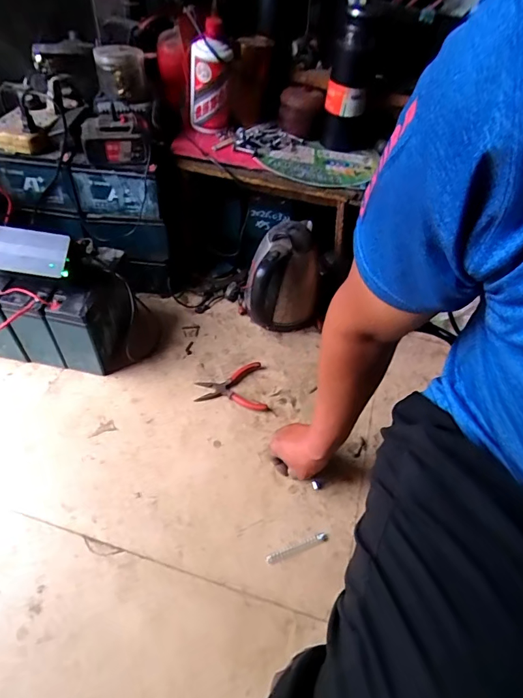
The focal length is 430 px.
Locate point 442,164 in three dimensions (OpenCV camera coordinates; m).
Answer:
(0.088, -0.090, 0.209)

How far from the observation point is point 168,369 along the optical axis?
869 millimetres

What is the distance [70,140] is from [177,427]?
55.3cm

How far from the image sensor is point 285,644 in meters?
0.597

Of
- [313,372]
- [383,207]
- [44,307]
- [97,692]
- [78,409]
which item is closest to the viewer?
[383,207]

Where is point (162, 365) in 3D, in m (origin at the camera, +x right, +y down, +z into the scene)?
(-0.202, 0.034, 0.872)

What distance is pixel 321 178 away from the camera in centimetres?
83.8

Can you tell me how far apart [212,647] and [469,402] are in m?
0.489

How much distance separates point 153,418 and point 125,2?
83.8cm

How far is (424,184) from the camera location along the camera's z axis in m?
0.226

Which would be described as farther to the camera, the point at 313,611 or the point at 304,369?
the point at 304,369

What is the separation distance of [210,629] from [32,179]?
2.660 feet

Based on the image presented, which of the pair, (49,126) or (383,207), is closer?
(383,207)

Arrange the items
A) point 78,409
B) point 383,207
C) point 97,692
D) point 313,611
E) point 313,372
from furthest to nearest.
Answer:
point 313,372 → point 78,409 → point 313,611 → point 97,692 → point 383,207

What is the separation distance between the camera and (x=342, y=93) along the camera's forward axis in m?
0.847

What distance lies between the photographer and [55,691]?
540mm

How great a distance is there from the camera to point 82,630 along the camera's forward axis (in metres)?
0.584

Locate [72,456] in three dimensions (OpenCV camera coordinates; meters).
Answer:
(-0.324, 0.184, 0.736)

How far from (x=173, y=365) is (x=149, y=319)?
0.398 feet

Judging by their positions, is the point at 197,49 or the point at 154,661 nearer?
the point at 154,661

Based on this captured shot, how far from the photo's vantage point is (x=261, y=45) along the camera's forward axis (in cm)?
86.5

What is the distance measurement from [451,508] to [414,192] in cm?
20.2

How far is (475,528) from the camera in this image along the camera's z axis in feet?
0.886
